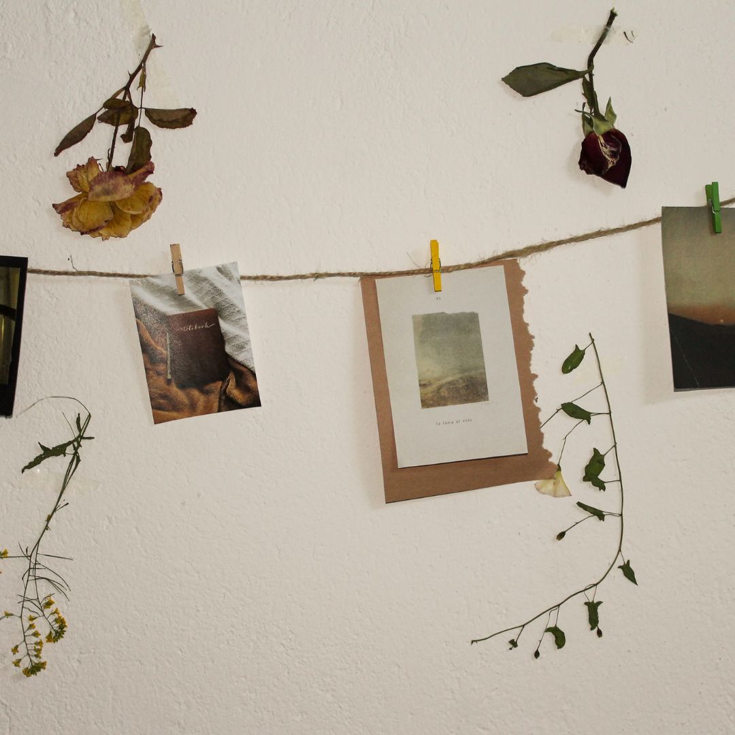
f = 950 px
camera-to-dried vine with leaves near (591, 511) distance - 671 millimetres
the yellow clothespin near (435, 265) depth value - 664 millimetres
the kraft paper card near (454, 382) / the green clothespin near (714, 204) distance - 224 millimetres
